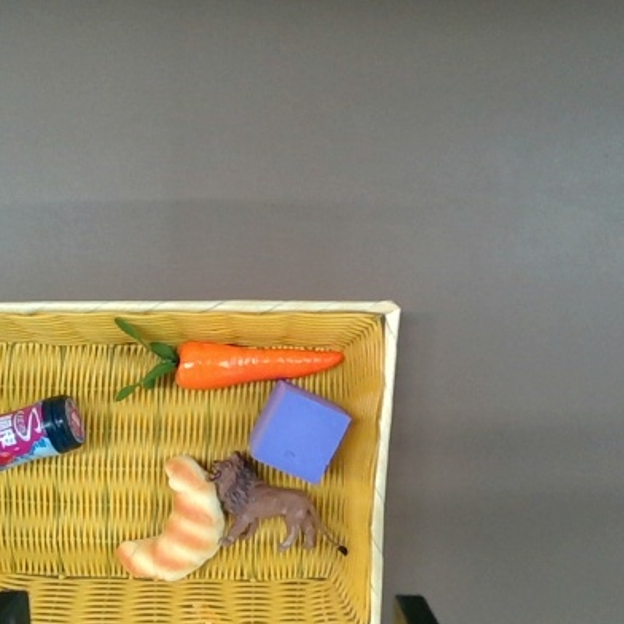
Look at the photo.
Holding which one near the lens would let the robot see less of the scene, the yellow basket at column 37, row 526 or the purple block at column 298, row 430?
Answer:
the yellow basket
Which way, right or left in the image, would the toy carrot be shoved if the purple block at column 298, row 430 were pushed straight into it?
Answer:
left
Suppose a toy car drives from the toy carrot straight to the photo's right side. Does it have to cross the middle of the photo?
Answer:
yes
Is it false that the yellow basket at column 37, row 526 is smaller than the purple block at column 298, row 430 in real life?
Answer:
yes
